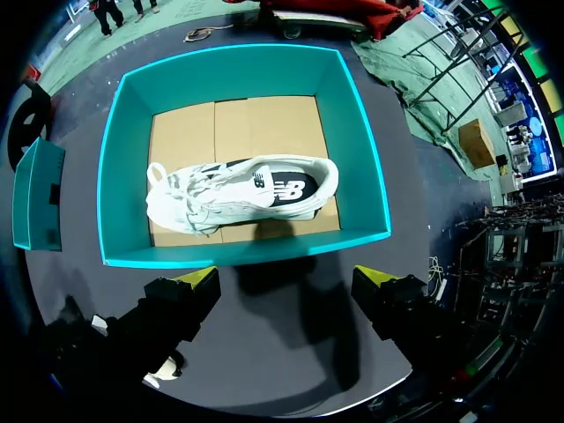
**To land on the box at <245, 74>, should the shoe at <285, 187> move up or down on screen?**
up

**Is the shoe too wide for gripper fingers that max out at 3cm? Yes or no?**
Yes.

